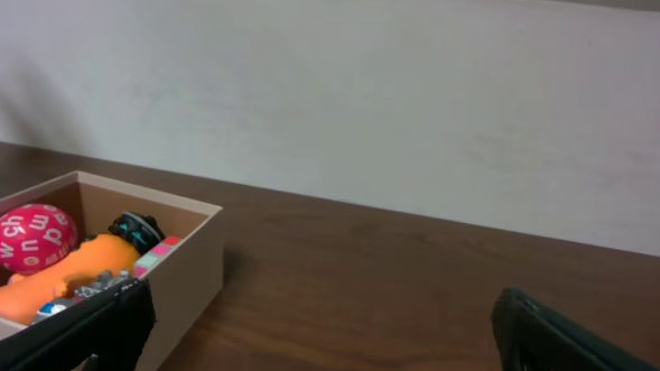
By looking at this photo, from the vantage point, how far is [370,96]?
57.8 centimetres

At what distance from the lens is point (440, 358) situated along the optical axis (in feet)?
1.17

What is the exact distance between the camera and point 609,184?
58.3 centimetres

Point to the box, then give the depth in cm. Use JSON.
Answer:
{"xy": [188, 272], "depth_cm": 32.1}

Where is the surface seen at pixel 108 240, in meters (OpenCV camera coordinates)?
(-0.213, 0.053, 0.341)

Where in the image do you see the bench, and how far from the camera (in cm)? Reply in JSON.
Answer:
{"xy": [355, 281], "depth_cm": 45.0}

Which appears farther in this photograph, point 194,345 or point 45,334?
point 194,345

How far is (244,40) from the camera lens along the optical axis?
0.57 m

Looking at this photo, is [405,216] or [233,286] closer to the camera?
[233,286]

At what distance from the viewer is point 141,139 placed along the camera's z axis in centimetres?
66.3

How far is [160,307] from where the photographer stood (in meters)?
0.29

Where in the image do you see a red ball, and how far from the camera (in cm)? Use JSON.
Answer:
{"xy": [29, 237], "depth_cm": 30.0}

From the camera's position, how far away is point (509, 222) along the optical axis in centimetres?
63.1

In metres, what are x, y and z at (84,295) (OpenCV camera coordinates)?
(-0.192, 0.086, 0.278)

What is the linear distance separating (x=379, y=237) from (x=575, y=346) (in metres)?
0.49

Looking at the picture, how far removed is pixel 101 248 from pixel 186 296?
0.09 m

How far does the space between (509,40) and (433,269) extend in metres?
0.34

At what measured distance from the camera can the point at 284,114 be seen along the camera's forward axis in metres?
0.61

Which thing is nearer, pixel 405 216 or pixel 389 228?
pixel 389 228

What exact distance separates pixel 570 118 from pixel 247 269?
518 mm
